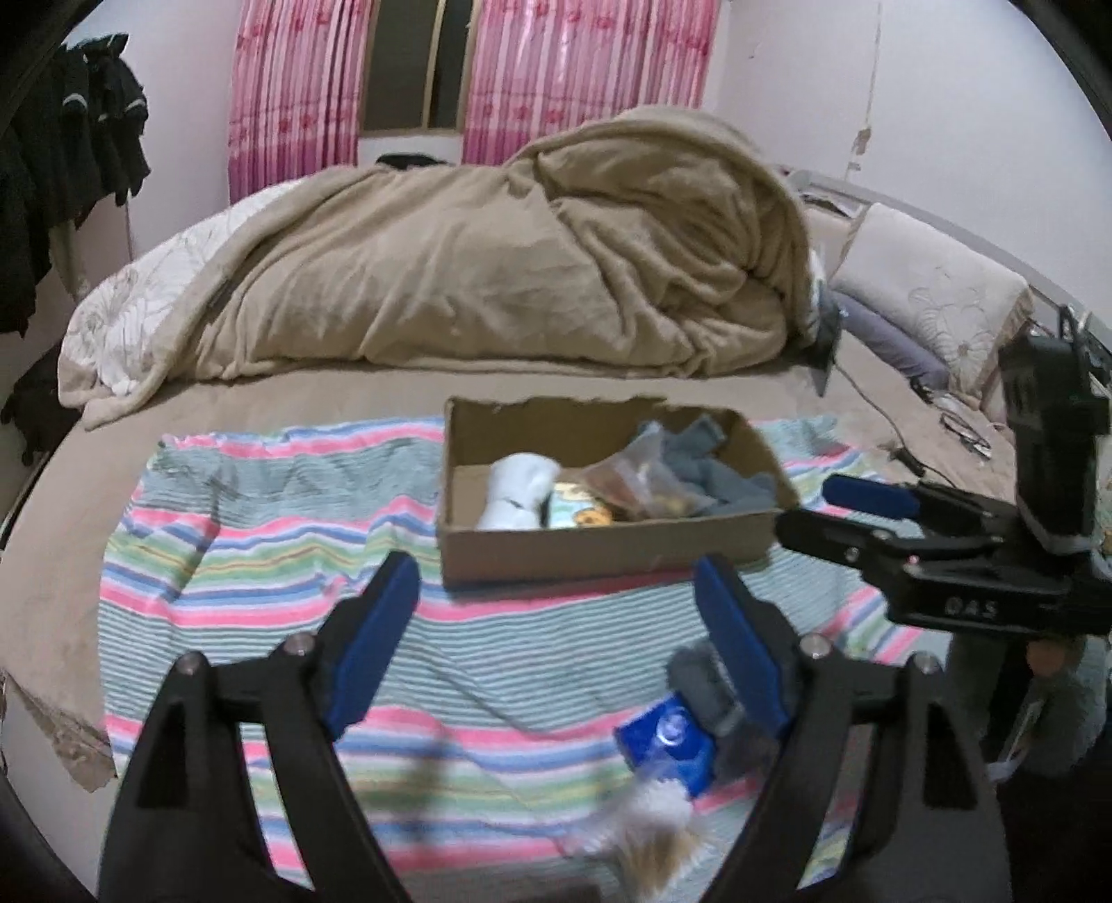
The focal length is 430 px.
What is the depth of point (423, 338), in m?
0.487
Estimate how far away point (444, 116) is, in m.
2.061
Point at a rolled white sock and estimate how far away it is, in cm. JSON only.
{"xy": [518, 490], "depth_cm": 29.1}
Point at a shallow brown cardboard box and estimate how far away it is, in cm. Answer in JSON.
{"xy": [597, 549], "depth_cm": 25.8}
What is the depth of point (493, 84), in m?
1.855
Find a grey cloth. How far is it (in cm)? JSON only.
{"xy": [722, 466], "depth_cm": 31.4}
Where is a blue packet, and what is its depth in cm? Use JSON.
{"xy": [666, 744], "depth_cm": 20.5}
